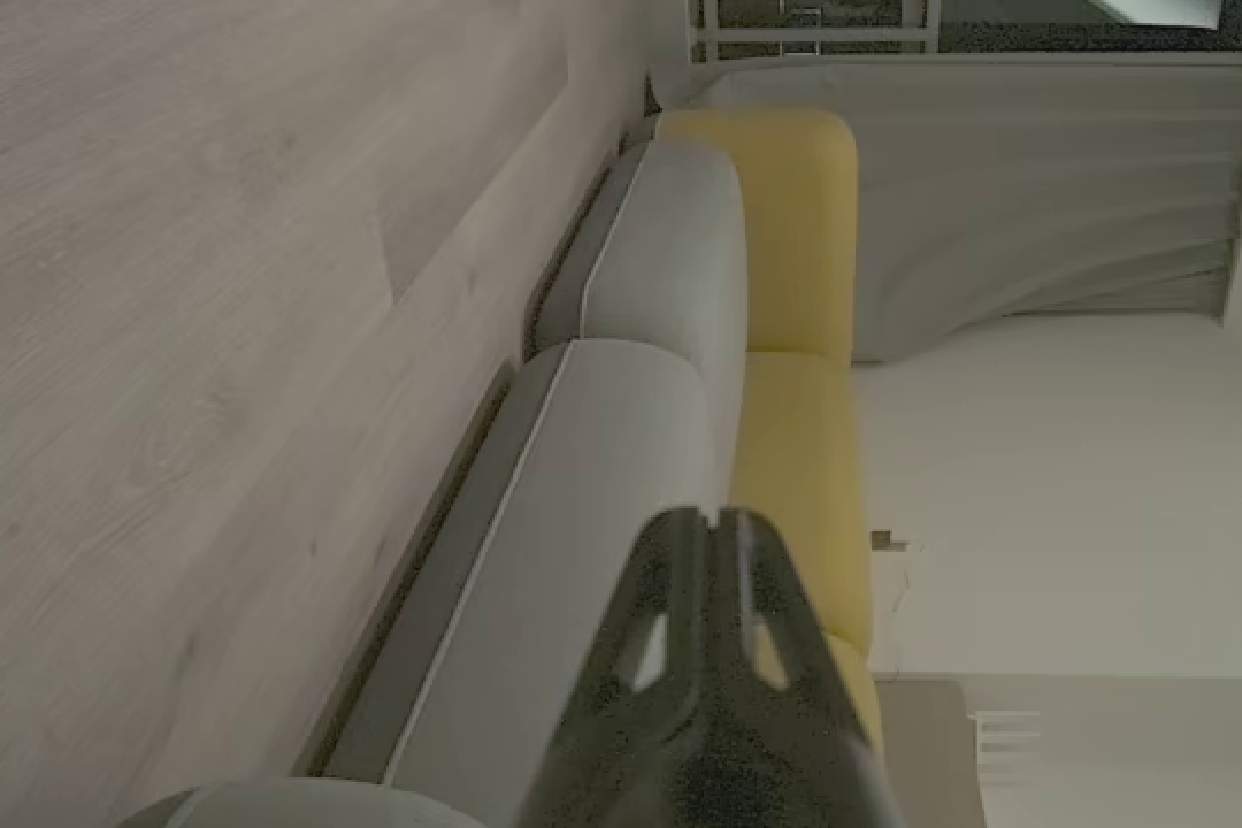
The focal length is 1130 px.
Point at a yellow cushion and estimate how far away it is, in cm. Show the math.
Pixel: (792, 146)
Edges: (757, 111), (757, 348)
Size in pixels = 348 - 111 = 237 px
Real size: about 64.3 cm
Depth = focal length * real size / size in pixels = 1130 * 64.3 / 237 = 306.6 cm
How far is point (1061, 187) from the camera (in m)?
3.75
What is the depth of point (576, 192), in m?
2.46
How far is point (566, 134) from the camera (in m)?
2.37
